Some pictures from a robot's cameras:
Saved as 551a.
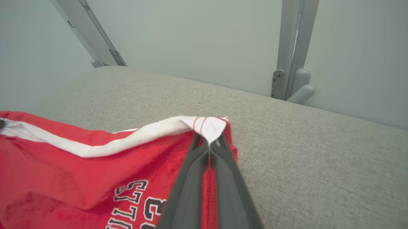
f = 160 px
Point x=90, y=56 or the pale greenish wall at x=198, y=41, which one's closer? Between the pale greenish wall at x=198, y=41 and point x=90, y=56, the one closer to the camera is the pale greenish wall at x=198, y=41.
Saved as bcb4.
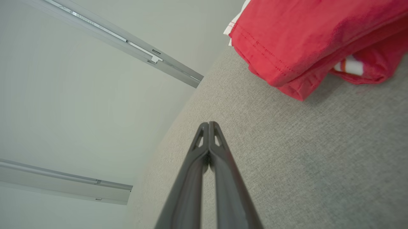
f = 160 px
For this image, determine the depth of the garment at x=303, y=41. The depth of the garment at x=303, y=41 is 112 mm.
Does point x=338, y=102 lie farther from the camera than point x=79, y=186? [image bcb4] No
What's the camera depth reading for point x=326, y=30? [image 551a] Point x=326, y=30 sits 345 mm from the camera.
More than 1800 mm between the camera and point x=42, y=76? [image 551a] No
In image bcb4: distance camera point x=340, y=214 The depth of point x=340, y=214 is 104 mm.
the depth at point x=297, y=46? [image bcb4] From the lens, point x=297, y=46 is about 115 mm away.
